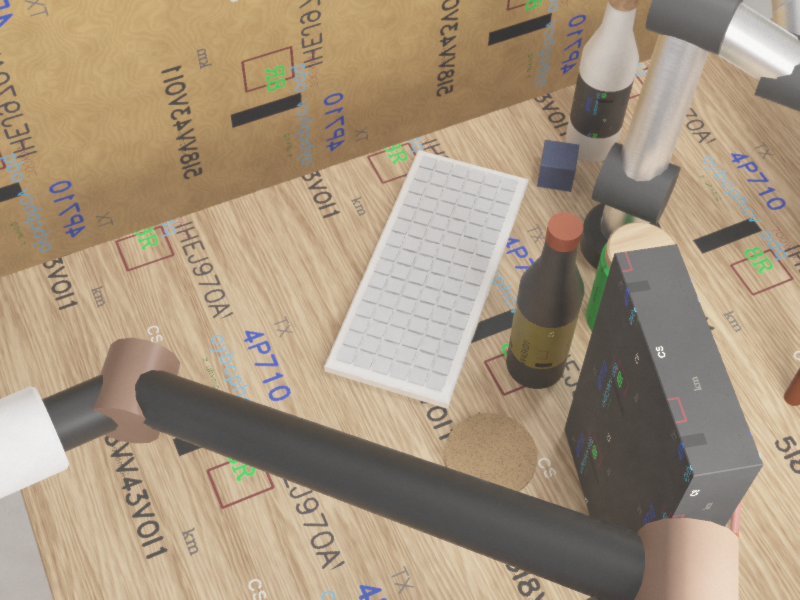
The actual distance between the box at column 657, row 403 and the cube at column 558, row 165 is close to 488 mm.
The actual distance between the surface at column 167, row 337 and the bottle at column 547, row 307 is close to 401 mm.
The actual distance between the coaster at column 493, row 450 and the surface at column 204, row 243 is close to 391 mm.
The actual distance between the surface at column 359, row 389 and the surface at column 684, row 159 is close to 477 mm.
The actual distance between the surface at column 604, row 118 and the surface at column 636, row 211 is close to 159 mm.
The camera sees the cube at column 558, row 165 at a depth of 1293 mm.
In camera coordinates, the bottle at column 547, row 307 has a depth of 1063 mm.
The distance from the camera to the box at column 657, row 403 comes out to 860 mm.
